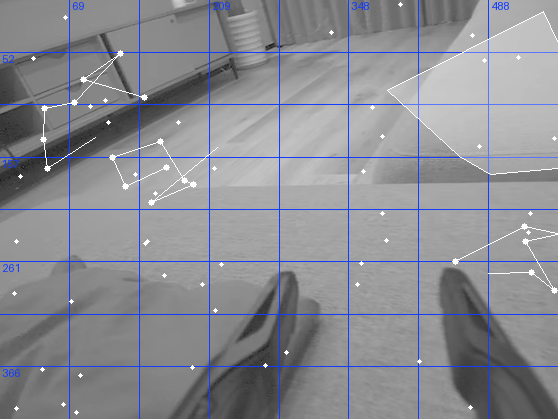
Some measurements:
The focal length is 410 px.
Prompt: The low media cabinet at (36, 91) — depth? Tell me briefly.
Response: Close to 199 cm.

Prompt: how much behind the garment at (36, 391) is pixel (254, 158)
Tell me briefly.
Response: 142 cm more distance.

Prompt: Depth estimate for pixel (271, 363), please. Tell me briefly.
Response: 9 cm, roughly.

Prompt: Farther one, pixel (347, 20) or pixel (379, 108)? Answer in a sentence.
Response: That would be pixel (347, 20).

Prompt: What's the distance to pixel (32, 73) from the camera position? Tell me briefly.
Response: About 198 cm.

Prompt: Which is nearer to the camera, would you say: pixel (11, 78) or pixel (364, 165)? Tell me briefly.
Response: Pixel (364, 165), by the look of it.

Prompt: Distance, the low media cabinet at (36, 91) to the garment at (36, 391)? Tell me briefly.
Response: 210 cm

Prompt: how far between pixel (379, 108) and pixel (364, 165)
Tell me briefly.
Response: 56 cm

